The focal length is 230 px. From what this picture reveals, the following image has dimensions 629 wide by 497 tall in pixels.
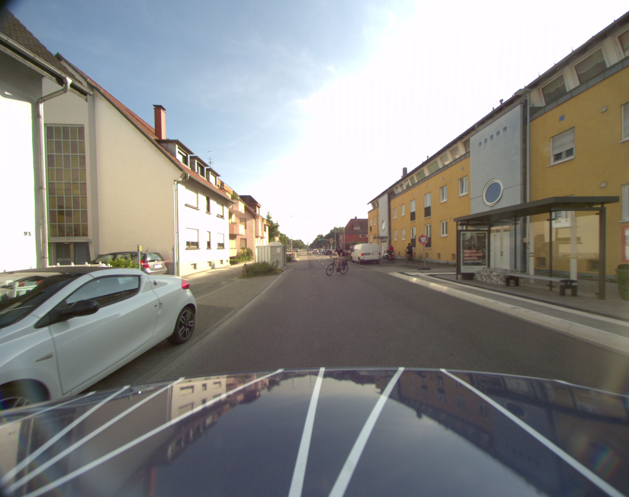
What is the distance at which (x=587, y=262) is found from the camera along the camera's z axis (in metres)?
8.79

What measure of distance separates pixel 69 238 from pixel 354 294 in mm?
16918

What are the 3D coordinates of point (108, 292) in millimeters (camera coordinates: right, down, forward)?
(-2497, 536, 2945)

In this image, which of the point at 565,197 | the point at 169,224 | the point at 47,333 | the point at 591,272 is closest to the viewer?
the point at 47,333

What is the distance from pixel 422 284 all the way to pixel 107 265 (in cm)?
1336

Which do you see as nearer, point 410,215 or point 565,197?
point 565,197

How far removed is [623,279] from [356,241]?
51.1 m

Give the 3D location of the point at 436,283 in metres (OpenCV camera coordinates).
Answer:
(5.09, 1.45, 9.53)

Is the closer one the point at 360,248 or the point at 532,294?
the point at 532,294

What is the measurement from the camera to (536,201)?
10782 millimetres

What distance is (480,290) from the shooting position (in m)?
7.81

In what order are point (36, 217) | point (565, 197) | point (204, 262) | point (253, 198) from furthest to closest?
point (253, 198)
point (204, 262)
point (565, 197)
point (36, 217)

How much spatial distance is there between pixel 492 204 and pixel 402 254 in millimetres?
14284

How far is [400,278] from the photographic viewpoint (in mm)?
11850

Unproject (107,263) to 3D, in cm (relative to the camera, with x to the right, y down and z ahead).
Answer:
(-880, 66, 1033)

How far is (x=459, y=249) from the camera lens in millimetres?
9437

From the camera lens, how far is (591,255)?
8.71 metres

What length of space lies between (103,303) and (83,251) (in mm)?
14871

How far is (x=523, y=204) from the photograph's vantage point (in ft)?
36.3

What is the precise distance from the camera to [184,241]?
14638 millimetres

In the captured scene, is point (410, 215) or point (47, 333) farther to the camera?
point (410, 215)

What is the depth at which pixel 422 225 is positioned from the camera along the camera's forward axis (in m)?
22.0

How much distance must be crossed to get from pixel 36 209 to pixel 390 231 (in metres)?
29.7
